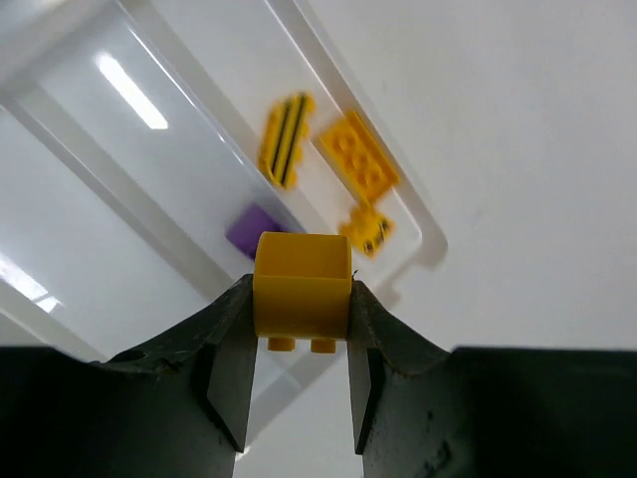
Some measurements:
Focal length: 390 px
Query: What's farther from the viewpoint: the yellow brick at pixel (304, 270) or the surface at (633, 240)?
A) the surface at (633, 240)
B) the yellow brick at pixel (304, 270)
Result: A) the surface at (633, 240)
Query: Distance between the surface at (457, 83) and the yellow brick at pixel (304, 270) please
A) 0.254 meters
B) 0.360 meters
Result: A) 0.254 meters
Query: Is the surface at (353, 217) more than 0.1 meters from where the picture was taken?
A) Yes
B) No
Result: A) Yes
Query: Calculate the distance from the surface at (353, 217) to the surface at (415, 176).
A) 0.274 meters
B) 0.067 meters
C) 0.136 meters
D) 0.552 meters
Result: B) 0.067 meters
